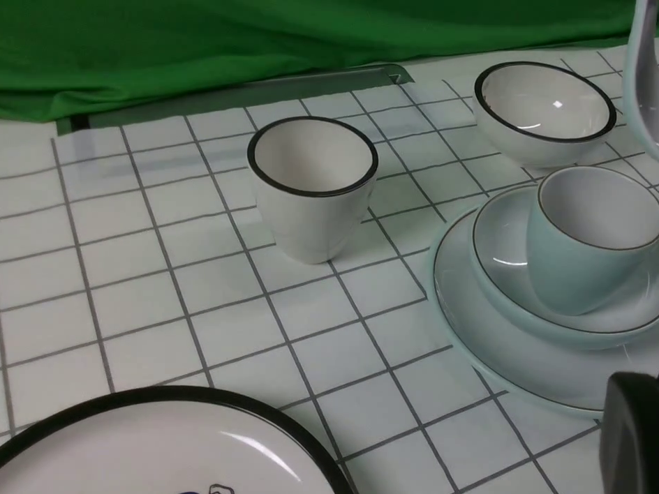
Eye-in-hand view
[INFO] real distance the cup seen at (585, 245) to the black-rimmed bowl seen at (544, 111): 223 mm
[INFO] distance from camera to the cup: 353 mm
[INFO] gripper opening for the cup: 92 mm
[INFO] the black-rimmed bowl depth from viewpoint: 541 mm
